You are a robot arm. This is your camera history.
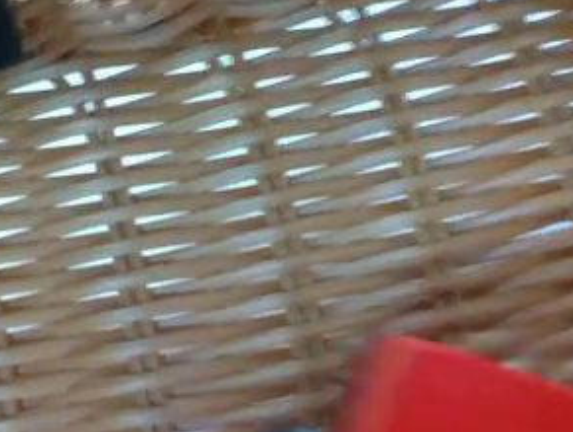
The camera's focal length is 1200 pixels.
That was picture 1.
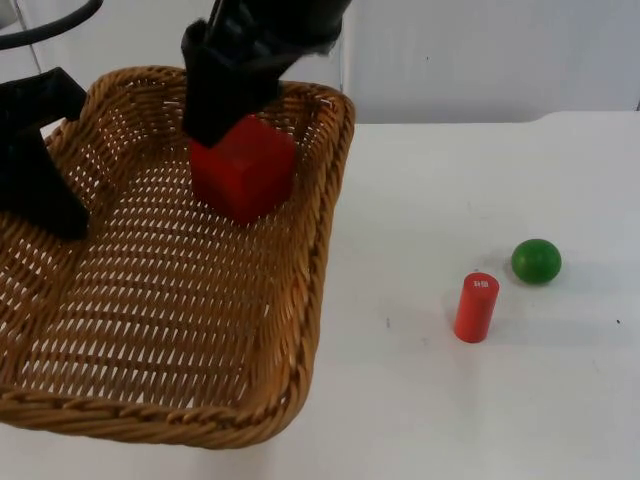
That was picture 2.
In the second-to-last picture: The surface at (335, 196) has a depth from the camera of 10in.
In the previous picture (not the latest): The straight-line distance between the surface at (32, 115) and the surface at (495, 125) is 4in.
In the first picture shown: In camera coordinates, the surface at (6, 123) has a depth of 10in.
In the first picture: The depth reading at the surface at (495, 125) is 10in.
